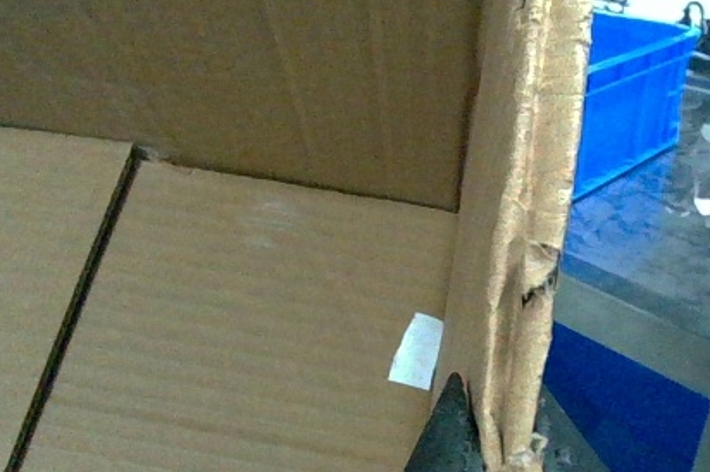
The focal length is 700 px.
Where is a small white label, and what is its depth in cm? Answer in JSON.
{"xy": [417, 350], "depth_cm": 28.5}
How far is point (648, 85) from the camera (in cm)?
89.7
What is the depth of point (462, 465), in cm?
7.5
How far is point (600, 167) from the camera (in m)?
0.882
